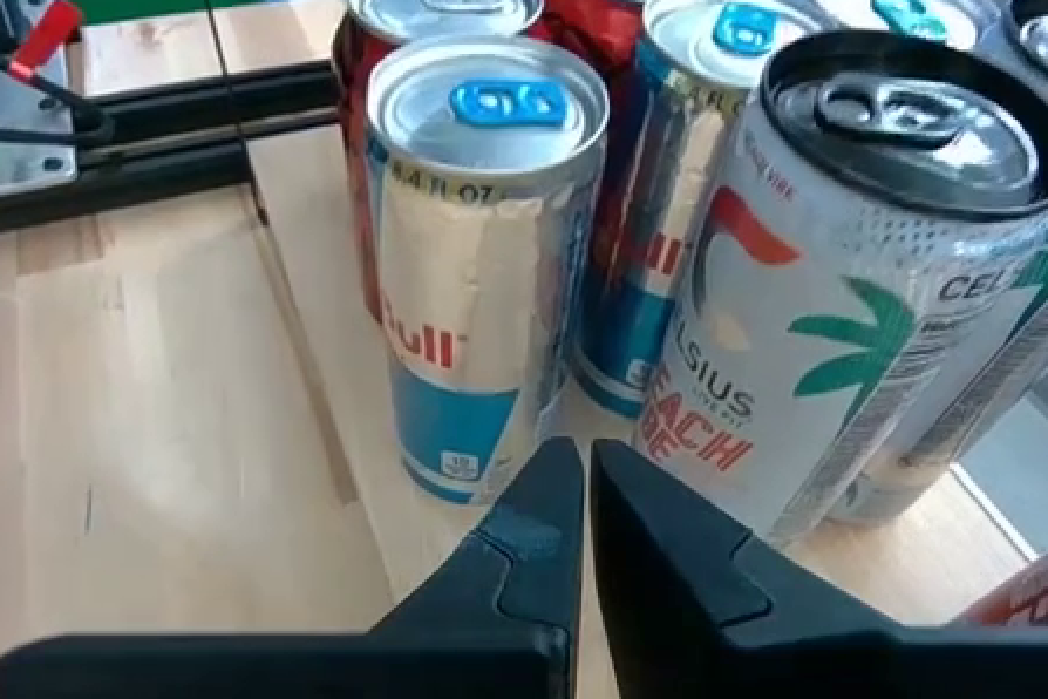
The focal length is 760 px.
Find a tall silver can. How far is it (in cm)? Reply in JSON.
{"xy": [899, 165], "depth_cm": 12.3}
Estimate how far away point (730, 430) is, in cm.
16.6
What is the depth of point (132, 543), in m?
0.277
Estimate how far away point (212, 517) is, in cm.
28.5
